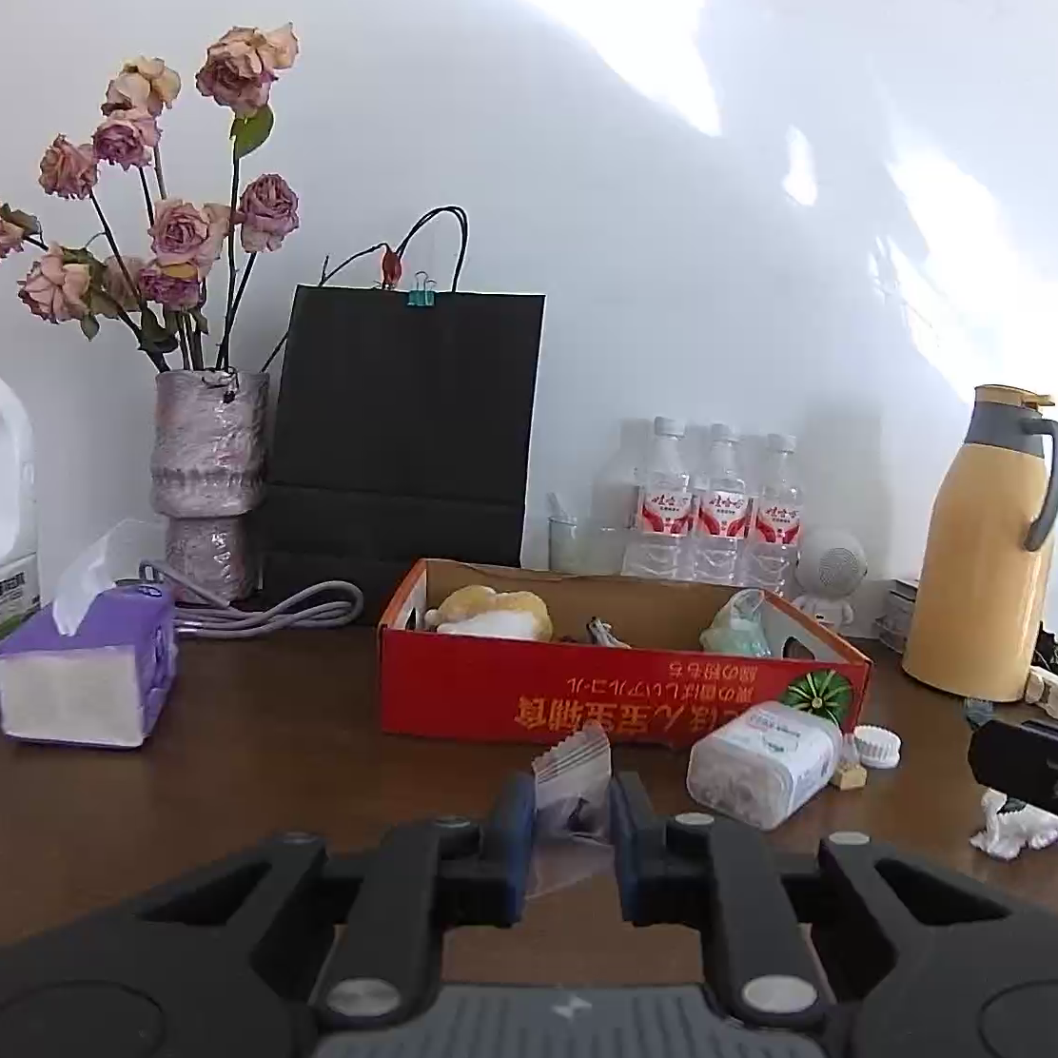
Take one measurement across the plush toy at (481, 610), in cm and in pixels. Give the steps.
Actual span ≈ 9.6 cm
Edges: (438, 607), (548, 616)
Span in the image = √((548 - 438)² + (616 - 607)²) = 110 px
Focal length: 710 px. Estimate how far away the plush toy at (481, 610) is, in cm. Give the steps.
Distance = focal length · actual span / span in the image = 710 · 9.6 / 110 = 62.0 cm
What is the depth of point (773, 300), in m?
0.724
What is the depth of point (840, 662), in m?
0.450
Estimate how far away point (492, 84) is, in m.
0.636
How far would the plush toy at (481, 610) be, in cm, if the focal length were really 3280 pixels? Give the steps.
Distance = focal length · actual span / span in the image = 3280 · 9.6 / 110 = 286.3 cm
